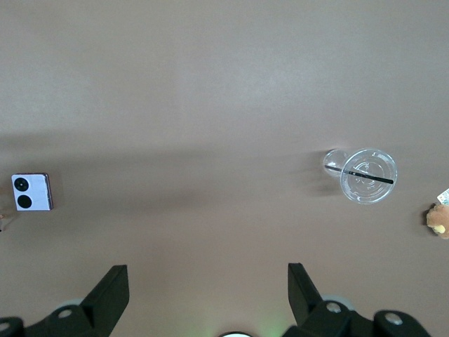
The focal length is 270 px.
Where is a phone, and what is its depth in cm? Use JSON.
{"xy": [33, 192], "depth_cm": 59.9}
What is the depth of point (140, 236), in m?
0.64
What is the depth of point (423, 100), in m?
0.57
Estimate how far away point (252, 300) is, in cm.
67.3
